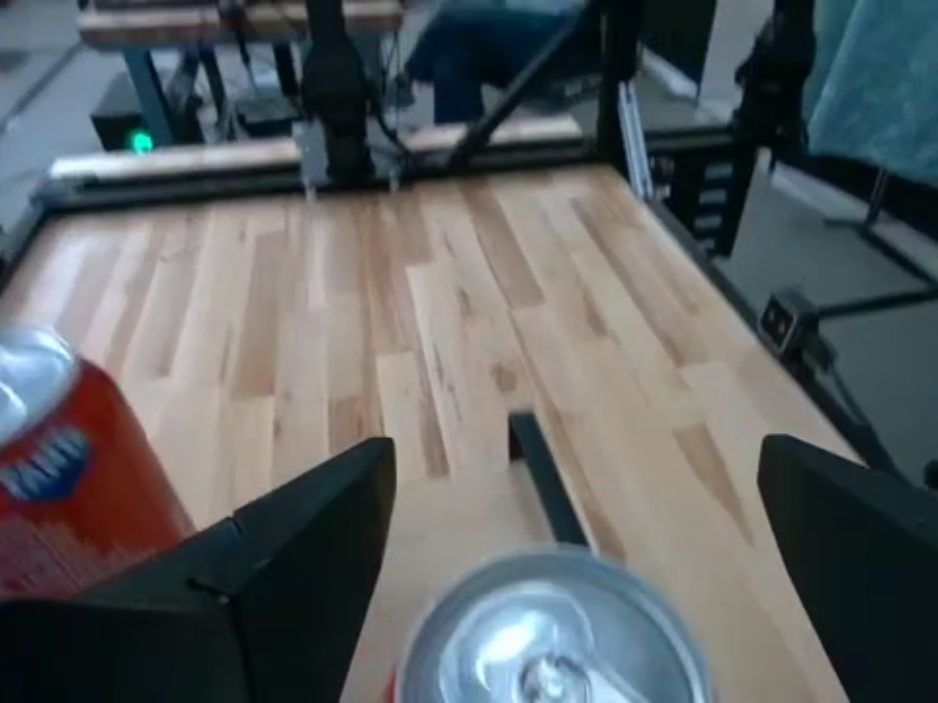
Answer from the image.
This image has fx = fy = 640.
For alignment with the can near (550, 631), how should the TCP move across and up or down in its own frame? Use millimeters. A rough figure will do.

left: 6 mm, then down: 32 mm

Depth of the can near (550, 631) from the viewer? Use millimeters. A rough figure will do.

116 mm

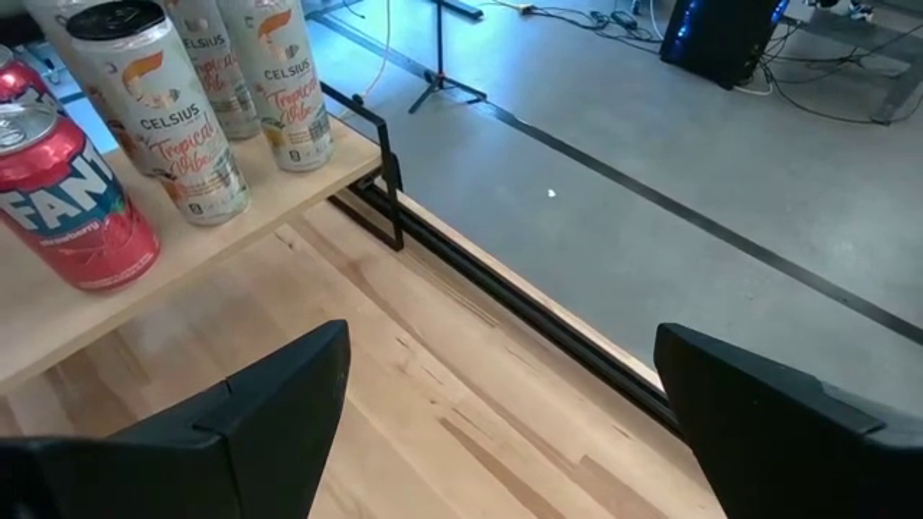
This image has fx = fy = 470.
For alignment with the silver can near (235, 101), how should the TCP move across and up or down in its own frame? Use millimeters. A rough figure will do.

left: 231 mm, then up: 42 mm

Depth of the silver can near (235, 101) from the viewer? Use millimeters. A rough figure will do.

433 mm

